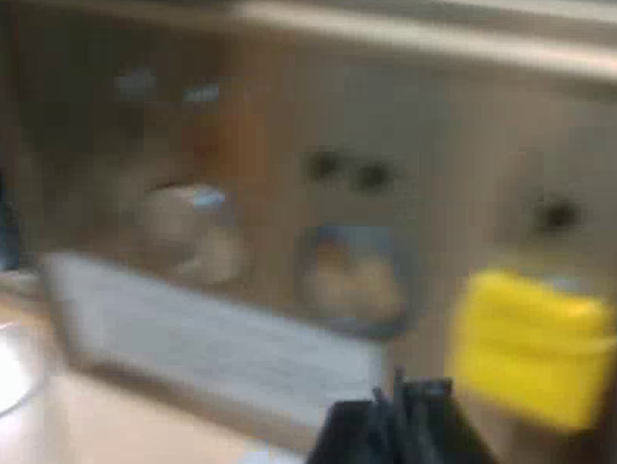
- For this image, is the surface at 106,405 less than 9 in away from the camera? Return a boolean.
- False
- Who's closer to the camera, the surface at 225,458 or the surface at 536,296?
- The surface at 536,296.
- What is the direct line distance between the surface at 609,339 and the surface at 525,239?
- 0.7 in.
